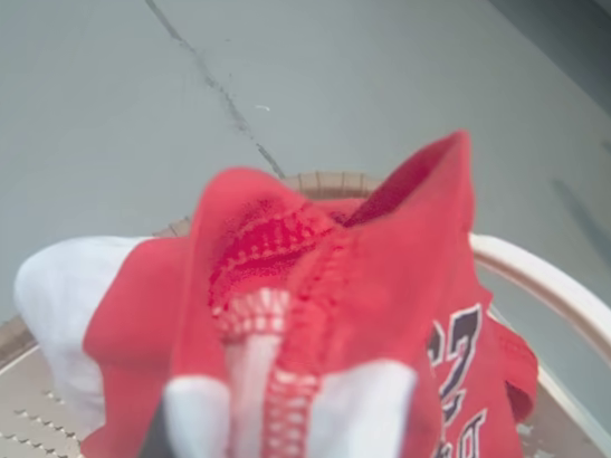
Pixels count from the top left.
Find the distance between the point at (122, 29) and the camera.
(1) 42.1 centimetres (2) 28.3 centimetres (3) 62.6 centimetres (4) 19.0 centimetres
(1) 42.1 centimetres
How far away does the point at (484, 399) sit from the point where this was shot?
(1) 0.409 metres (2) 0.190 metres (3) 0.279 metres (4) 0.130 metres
(4) 0.130 metres
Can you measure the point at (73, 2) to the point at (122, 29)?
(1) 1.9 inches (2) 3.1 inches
(1) 1.9 inches
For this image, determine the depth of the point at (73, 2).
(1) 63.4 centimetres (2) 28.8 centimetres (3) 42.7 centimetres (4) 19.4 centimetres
(3) 42.7 centimetres
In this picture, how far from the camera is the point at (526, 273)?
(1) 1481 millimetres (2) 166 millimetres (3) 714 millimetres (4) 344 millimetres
(2) 166 millimetres
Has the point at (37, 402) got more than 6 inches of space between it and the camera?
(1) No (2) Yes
(2) Yes
